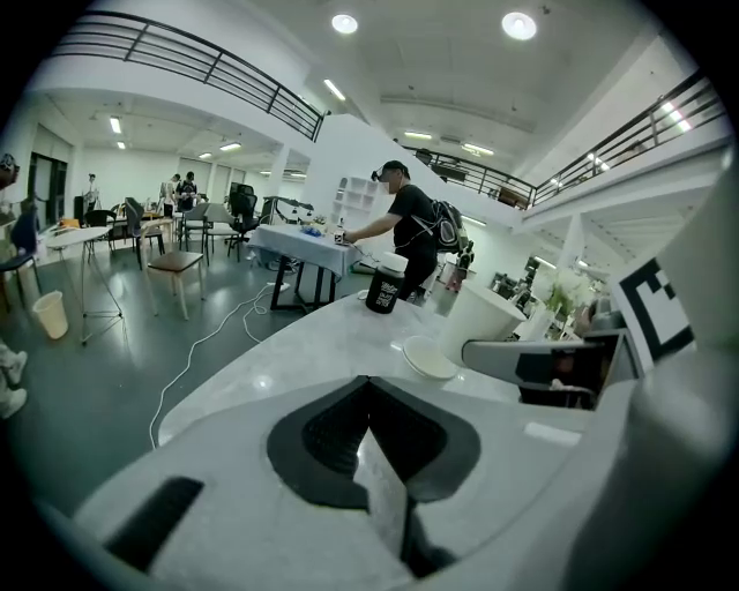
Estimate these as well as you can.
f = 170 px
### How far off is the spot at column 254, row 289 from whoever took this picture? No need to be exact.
1.7 m.

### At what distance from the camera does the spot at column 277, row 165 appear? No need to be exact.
3.2 m.

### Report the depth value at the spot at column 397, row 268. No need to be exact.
0.4 m.

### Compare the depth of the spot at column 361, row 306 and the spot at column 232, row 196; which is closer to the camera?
The spot at column 361, row 306.

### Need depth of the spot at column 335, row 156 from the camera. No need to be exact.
3.5 m.

